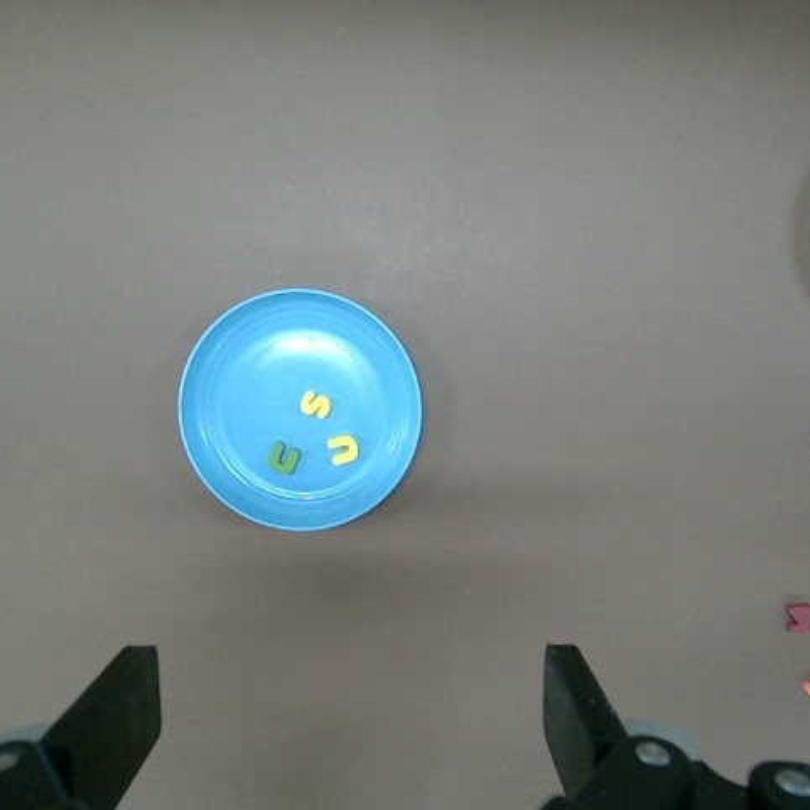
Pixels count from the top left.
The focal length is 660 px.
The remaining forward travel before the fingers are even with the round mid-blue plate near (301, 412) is 39.1 centimeters.
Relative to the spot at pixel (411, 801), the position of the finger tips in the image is higher.
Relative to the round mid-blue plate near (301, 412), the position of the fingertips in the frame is lower.
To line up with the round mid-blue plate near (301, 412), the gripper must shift left.
